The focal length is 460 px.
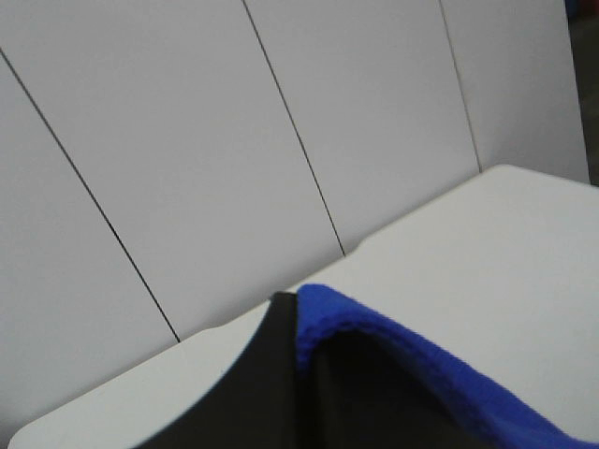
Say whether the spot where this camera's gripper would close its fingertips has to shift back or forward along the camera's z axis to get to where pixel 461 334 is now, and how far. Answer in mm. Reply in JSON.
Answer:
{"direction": "forward", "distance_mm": 462}

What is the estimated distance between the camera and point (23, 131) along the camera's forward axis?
595mm

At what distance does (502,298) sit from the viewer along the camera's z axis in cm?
60.6

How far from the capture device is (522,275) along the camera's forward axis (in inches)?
24.64

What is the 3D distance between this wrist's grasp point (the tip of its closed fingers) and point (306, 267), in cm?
69.7

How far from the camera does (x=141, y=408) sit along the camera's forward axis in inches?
25.98

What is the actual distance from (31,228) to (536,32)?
35.65 inches

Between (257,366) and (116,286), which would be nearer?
(257,366)

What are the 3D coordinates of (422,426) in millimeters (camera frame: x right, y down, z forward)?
(17, 30, 63)

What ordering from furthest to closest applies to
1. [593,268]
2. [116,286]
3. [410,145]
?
[410,145] → [116,286] → [593,268]

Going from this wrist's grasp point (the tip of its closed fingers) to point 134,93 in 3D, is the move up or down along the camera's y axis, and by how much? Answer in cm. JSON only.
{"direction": "up", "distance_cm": 18.2}

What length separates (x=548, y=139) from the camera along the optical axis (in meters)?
0.954

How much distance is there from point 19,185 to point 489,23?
78.3 centimetres

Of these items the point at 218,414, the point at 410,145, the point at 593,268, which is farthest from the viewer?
the point at 410,145

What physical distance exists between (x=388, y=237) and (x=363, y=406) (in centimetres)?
77.1

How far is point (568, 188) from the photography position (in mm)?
738

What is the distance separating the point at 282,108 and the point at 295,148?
66 millimetres

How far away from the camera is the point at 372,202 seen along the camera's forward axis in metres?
0.829

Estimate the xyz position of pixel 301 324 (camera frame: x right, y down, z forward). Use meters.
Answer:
(0.001, 0.025, 0.097)

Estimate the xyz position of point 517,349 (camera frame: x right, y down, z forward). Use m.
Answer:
(0.252, 0.167, 0.535)

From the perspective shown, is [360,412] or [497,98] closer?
[360,412]

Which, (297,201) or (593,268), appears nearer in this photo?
(593,268)

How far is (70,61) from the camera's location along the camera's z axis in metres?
0.588

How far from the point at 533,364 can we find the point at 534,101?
1.916 ft

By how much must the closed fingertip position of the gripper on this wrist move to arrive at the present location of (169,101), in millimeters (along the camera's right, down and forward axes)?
(-178, -175, 525)

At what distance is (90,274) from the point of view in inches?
26.72

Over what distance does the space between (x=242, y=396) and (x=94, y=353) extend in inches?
29.11
